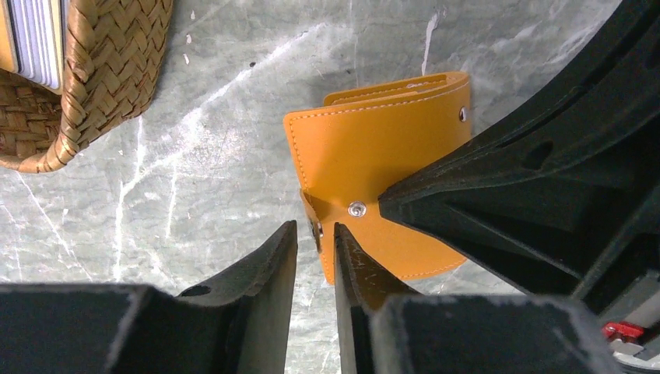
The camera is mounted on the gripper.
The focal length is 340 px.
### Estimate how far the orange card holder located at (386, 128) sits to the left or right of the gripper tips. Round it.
3 cm to the right

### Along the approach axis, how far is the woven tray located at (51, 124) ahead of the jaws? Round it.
3 cm

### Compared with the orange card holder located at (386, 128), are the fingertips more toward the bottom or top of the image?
bottom

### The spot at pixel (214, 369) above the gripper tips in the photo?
no

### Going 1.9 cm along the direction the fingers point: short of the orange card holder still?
yes

